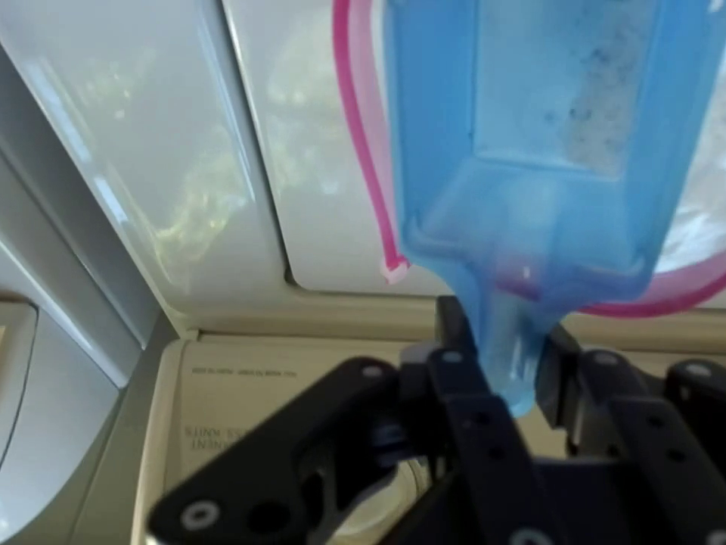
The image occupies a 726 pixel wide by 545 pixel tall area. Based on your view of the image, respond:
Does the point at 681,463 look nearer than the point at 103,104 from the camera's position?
Yes

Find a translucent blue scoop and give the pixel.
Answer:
(544, 204)

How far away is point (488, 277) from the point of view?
14.6cm

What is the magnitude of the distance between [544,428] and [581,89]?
211 mm

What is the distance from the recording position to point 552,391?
0.14 m

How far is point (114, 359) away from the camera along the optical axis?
1.465ft

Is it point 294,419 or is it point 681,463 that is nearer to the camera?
point 681,463

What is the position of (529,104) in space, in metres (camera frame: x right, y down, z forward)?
(0.057, -0.057, 0.186)

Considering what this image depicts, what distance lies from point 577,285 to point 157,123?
0.19 meters

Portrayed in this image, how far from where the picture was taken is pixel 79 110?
23.6 cm

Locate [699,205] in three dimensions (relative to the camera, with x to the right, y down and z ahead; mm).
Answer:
(156, -31, 250)

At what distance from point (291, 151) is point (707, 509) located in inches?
8.25

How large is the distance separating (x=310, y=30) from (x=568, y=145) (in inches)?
3.92

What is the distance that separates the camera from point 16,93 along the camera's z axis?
12.07 inches

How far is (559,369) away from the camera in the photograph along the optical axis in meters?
0.13

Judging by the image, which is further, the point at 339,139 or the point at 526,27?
the point at 339,139

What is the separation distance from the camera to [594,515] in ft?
0.27

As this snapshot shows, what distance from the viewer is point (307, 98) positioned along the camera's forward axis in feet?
0.73
